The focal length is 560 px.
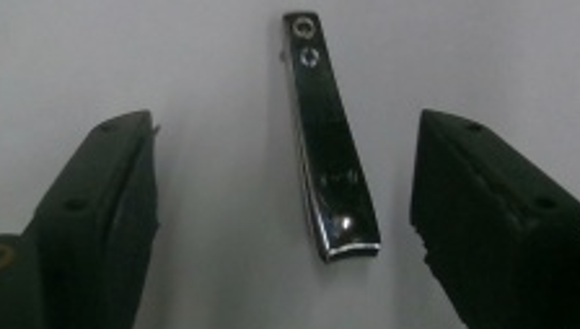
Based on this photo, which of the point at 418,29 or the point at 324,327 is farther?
the point at 418,29

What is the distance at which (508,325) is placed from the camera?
71mm

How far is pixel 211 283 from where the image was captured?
11.8 cm

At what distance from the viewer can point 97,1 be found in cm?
12.4

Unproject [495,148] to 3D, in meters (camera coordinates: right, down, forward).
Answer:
(0.030, -0.003, 0.088)

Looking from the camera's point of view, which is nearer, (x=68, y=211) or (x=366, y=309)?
(x=68, y=211)

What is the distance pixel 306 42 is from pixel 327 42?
0.011 meters

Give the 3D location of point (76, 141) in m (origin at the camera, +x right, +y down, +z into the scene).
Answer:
(-0.046, -0.005, 0.116)

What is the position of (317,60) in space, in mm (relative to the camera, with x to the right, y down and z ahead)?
(6, -23, 126)

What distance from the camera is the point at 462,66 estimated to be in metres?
0.144

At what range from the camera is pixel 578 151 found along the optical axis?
146 mm

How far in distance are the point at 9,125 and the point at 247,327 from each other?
0.215 feet

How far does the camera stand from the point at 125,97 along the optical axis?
121 mm

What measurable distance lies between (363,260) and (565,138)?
0.203 ft

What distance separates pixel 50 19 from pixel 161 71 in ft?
0.091

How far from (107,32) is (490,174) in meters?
0.087

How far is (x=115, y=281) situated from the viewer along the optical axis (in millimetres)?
68

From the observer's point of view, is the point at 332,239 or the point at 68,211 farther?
the point at 332,239

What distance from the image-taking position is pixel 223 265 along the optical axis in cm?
11.9

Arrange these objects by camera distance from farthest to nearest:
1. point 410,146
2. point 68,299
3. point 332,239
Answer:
point 410,146 > point 332,239 > point 68,299

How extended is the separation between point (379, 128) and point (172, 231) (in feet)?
0.176

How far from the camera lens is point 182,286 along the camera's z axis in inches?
4.58

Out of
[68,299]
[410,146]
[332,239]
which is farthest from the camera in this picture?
[410,146]
